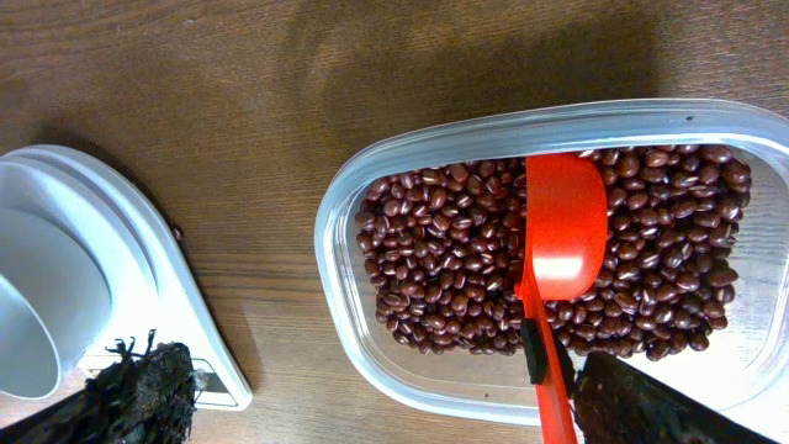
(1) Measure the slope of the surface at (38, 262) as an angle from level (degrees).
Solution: About 74 deg.
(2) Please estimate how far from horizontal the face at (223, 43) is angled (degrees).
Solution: About 0 deg.
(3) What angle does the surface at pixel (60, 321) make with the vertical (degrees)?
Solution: About 17 deg.
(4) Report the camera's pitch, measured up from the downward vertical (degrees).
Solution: About 29 deg.
